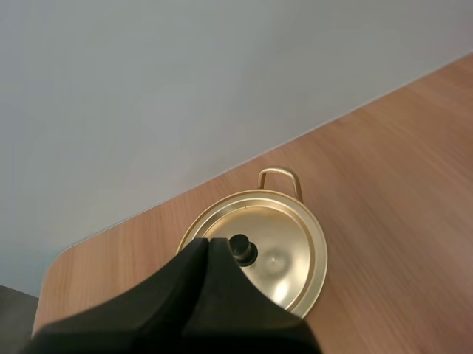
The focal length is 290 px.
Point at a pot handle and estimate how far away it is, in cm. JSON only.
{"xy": [271, 169], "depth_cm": 32.9}
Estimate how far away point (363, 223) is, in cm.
35.2
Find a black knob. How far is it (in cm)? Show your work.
Location: (244, 250)
Edges: (236, 234), (250, 263)
Size in pixels = sqrt((250 - 236)^2 + (263 - 234)^2) = 32 px
True size ≈ 3.2 cm
Depth = focal length * true size / size in pixels = 290 * 3.2 / 32 = 29.0 cm
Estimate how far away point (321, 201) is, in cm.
39.0
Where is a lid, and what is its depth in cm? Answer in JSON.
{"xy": [281, 254], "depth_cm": 28.9}
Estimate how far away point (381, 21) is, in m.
0.382
